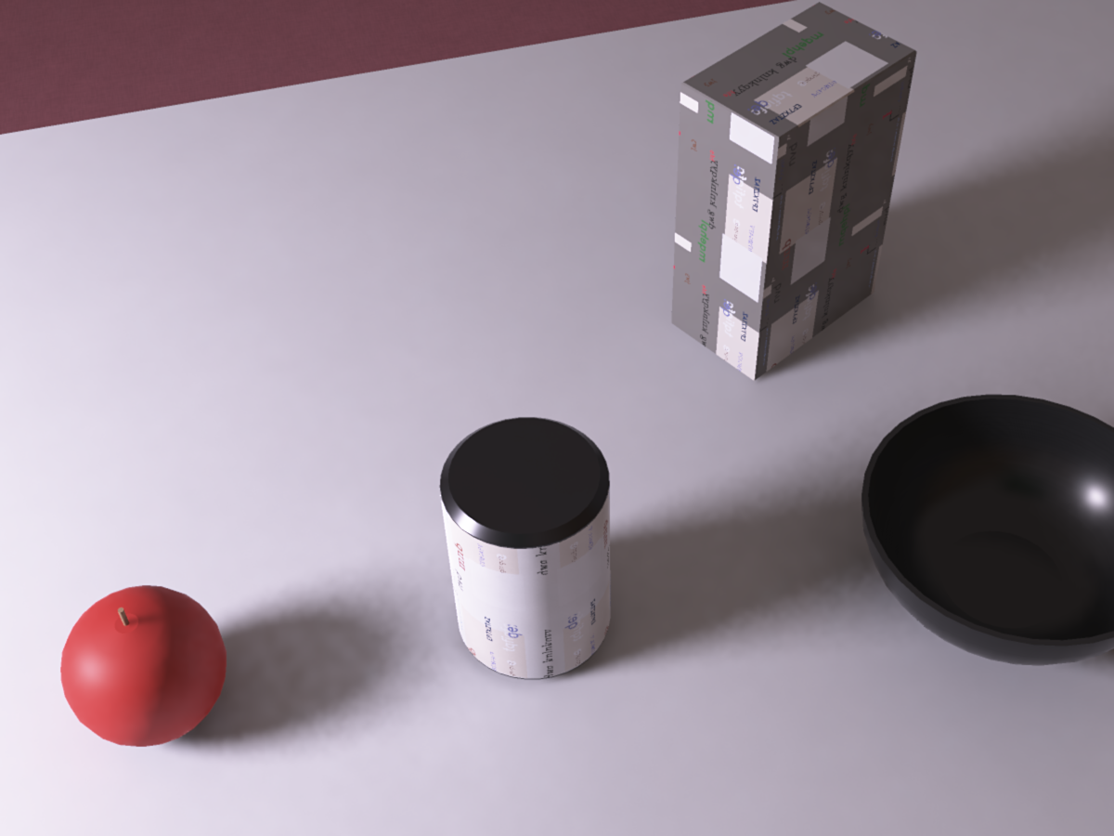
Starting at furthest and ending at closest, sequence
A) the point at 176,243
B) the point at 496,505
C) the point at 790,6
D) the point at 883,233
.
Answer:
the point at 790,6 → the point at 176,243 → the point at 883,233 → the point at 496,505

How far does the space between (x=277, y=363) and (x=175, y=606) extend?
0.22m

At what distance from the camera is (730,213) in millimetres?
750

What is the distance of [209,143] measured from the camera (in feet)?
3.21

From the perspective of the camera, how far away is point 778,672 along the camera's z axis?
0.69m

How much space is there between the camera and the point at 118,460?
78.9 cm

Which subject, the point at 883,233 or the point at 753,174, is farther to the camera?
the point at 883,233

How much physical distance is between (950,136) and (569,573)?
487mm

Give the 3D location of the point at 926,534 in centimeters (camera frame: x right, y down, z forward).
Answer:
(18.5, 5.8, 73.0)

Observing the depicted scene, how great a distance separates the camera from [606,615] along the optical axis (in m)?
0.69

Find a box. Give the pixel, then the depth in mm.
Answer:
[785,184], 719 mm

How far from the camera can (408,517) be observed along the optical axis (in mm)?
756

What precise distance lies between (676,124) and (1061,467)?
1.229 ft

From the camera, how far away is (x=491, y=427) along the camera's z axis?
64.9cm

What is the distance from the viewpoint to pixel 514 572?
0.62m

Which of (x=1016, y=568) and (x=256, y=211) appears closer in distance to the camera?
(x=1016, y=568)

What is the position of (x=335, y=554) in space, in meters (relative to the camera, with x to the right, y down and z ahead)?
(-0.113, 0.069, 0.742)

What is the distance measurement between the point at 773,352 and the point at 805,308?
0.098ft

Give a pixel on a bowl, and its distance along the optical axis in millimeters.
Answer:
[999, 526], 735 millimeters
